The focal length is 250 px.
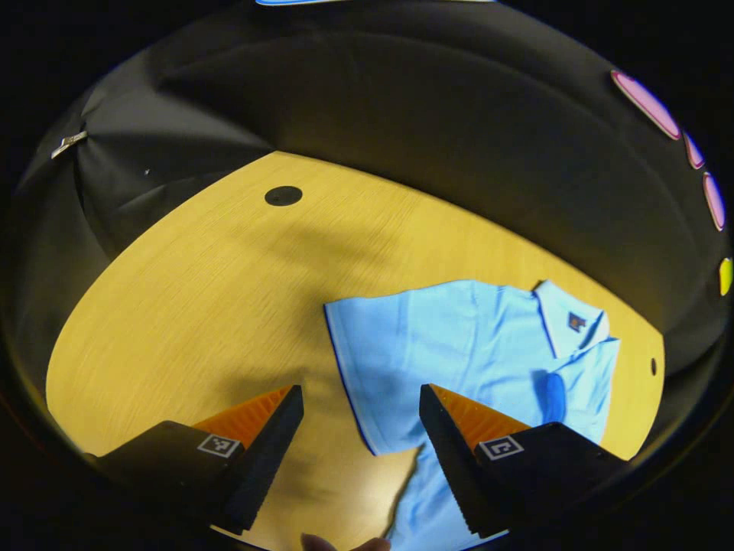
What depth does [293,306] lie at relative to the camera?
215 mm

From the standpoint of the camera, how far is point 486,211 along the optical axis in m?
0.319

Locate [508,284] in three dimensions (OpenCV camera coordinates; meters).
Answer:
(0.175, 0.012, 0.268)

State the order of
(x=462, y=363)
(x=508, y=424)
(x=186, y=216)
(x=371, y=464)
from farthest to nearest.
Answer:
(x=186, y=216)
(x=462, y=363)
(x=371, y=464)
(x=508, y=424)

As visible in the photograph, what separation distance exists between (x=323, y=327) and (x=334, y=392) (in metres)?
0.066

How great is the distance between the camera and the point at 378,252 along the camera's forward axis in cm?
26.3

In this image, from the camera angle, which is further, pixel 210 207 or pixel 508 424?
pixel 210 207

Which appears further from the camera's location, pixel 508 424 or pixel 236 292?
pixel 236 292

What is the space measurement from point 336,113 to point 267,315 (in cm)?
29.1

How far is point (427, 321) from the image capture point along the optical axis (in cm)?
22.7

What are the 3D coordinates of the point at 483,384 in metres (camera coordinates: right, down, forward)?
(0.111, 0.116, 0.191)

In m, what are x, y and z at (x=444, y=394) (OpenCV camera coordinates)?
(0.046, 0.079, 0.123)

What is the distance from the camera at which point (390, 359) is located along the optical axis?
196 millimetres

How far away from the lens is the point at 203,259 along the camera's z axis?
227 mm

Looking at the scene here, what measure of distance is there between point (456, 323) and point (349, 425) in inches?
5.90

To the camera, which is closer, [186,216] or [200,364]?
[200,364]

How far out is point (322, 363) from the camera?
19.0 cm

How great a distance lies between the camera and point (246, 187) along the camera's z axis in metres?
0.303

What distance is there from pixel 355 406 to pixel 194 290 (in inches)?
7.82

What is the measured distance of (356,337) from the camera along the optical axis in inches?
8.07

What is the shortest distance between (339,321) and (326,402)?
8.1 centimetres

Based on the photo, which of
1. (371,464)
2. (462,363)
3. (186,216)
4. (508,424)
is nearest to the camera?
(508,424)

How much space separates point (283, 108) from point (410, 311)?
0.356 metres
